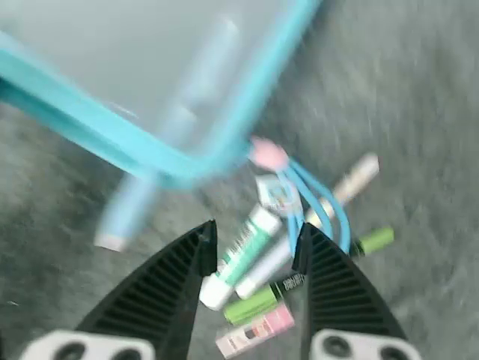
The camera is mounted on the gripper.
Along the camera's viewing axis, the marker at [364, 170] is 25.0 centimeters out.
Seen from the camera, the green highlighter at [265, 300] lies at a depth of 26.2 centimeters.
The estimated length of the glue stick at [262, 225] is 8.2 centimeters.
